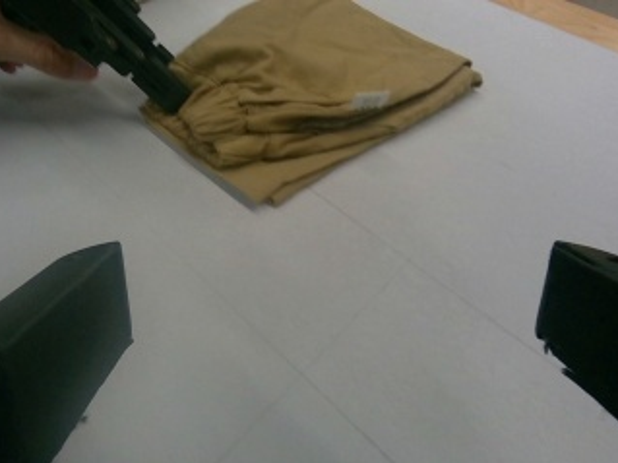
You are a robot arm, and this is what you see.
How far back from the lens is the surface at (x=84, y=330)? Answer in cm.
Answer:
7.2 centimeters
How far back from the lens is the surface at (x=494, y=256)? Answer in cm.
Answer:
25.3 centimeters
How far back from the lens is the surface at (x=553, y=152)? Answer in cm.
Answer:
30.3 centimeters
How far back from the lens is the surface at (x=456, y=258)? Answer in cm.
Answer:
25.1 centimeters
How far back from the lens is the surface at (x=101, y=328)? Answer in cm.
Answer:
7.7 centimeters
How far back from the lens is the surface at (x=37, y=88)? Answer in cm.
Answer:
32.4 centimeters
